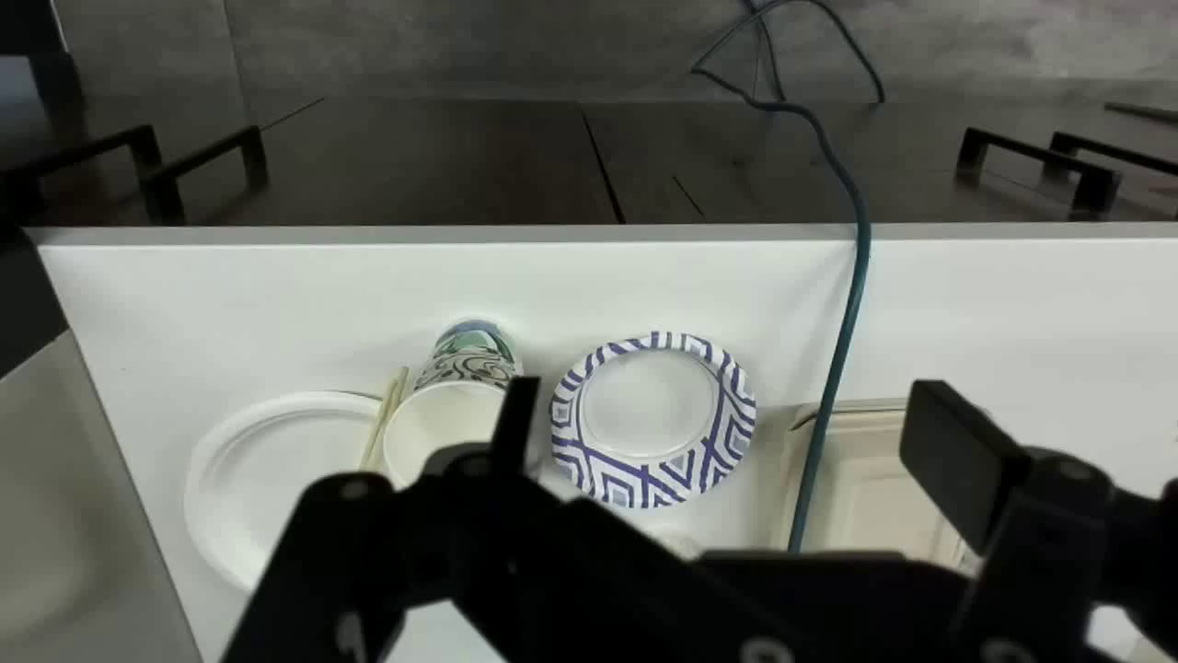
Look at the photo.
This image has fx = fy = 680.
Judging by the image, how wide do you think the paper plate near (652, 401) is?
roughly 14.7 cm

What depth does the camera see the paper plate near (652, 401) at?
51.2 cm or so.

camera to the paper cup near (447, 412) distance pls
Around 38.7 cm.

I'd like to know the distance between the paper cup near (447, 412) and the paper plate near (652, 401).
I'd say 17.8 cm.

